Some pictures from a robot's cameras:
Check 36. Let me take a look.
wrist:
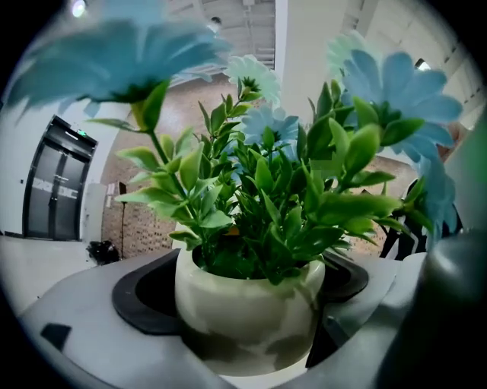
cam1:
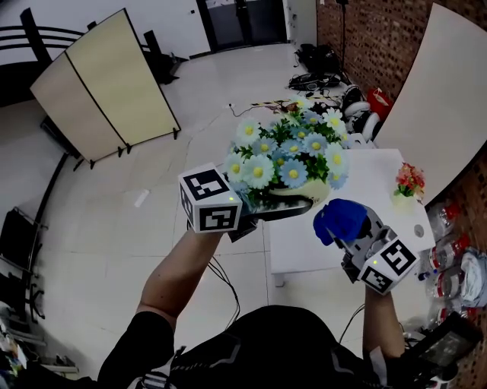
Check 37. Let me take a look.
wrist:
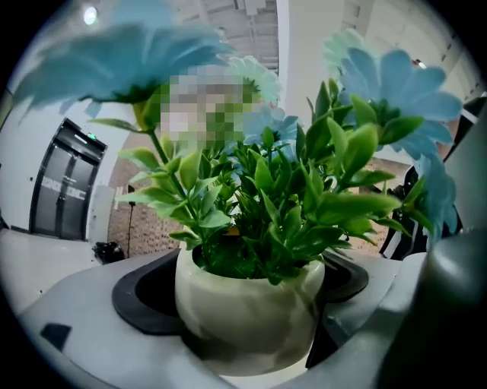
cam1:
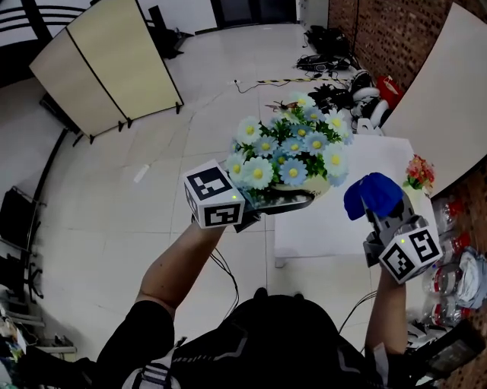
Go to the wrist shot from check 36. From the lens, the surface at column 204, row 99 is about 227 cm away.
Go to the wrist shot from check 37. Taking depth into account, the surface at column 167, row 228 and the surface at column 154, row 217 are 44 cm apart.
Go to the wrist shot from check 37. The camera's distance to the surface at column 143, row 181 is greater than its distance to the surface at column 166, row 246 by 49 cm.
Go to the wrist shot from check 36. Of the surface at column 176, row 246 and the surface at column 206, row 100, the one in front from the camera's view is the surface at column 176, row 246.
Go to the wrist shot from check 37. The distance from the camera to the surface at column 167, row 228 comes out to 174 cm.
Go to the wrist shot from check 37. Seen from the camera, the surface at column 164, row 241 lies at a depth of 168 cm.
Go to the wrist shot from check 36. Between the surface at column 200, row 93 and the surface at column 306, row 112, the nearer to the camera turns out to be the surface at column 306, row 112.
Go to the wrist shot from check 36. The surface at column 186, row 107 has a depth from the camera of 226 cm.
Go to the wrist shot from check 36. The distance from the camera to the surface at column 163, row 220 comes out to 169 cm.
